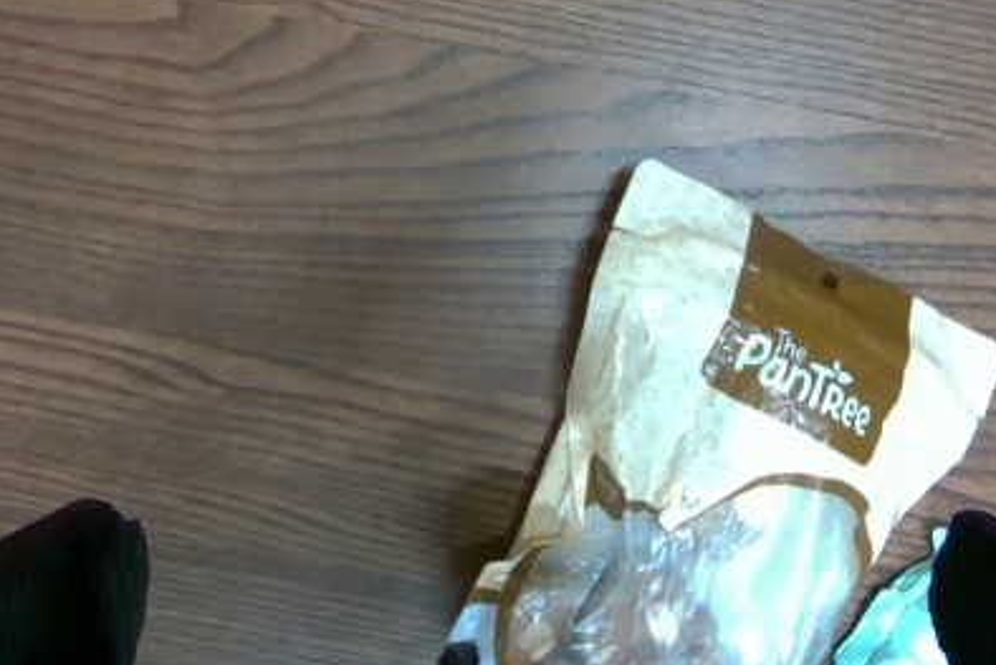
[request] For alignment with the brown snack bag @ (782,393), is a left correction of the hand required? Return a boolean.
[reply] false
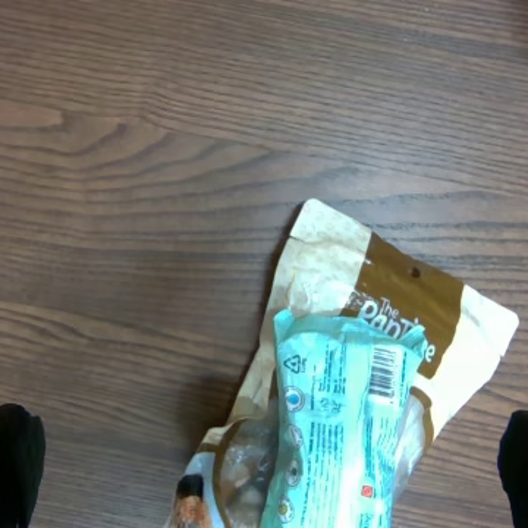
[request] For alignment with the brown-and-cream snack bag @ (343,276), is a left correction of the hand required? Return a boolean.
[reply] false
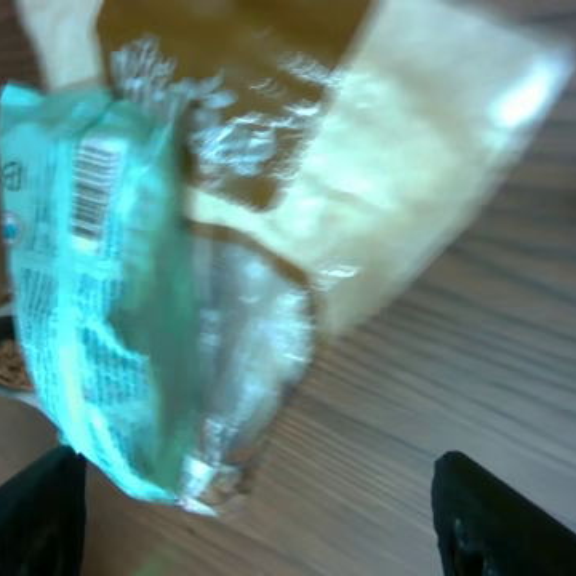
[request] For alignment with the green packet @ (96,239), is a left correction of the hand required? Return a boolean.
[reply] true
